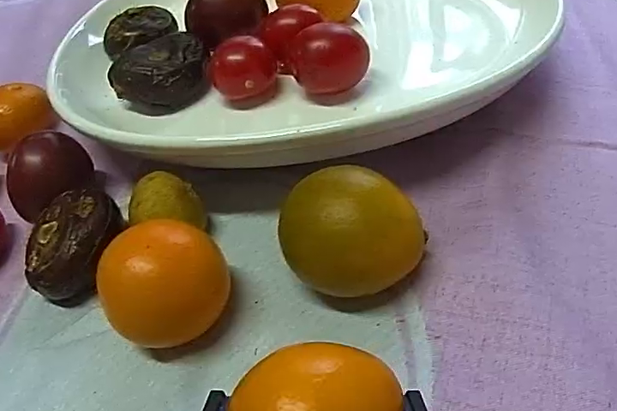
If a robot that mixes up left and right were told to grab the one on the left in this view, which of the dark plum or the greenish-yellow citrus would it grab?
A: the dark plum
B: the greenish-yellow citrus

B

Scanning this photo from bottom to top, which of the dark plum or the wrinkled brown fruit at x=72, y=244 do you reach last?
A: the dark plum
B: the wrinkled brown fruit

A

If you tore the picture into two strips with a vertical tear separating the small olive-yellow fruit at x=166, y=201 from the mandarin at x=14, y=116, which strip would the mandarin at x=14, y=116 be on, the left or right strip?
A: left
B: right

A

Which side of the small olive-yellow fruit at x=166, y=201, left or right in the camera view, faces away from the dark plum?
A: left
B: right

B

Would the NumPy slice img[:, img.shape[1] // 2:] include the wrinkled brown fruit at x=72, y=244?
A: no
B: yes

A

Would shifting the greenish-yellow citrus a little to the right in the picture bring it closer to the mandarin at x=14, y=116 there?
A: no
B: yes

A

